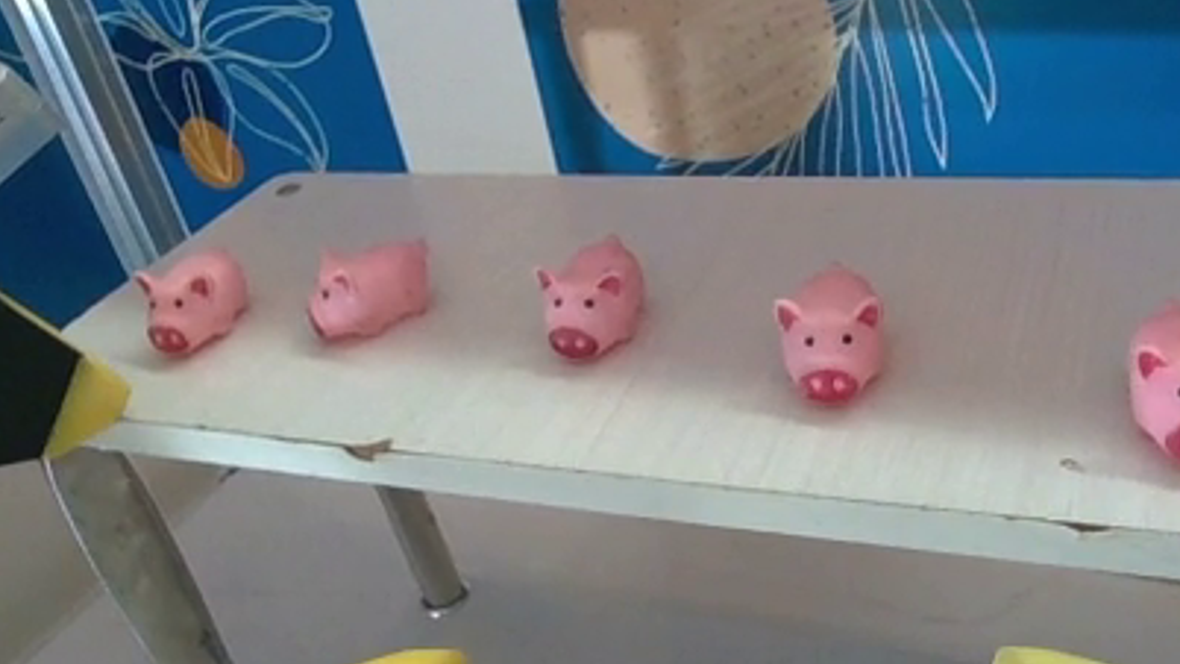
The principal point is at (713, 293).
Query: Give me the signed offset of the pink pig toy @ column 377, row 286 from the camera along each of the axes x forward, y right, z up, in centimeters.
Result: 42.5, -12.4, 0.3
